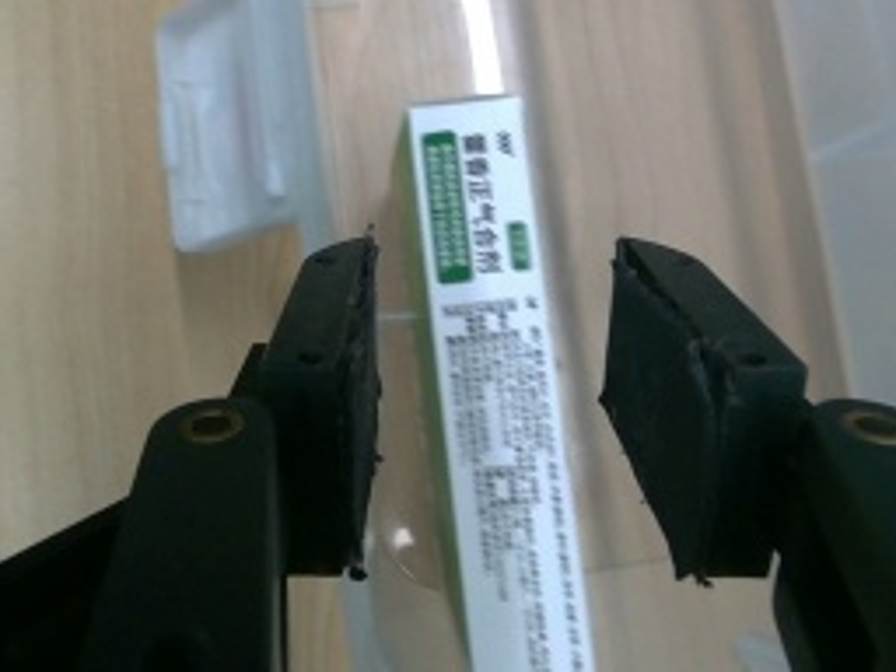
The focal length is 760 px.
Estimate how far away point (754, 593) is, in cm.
26.7
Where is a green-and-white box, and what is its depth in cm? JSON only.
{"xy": [491, 358], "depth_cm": 17.5}
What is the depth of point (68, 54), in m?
0.273
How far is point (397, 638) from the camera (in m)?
0.256
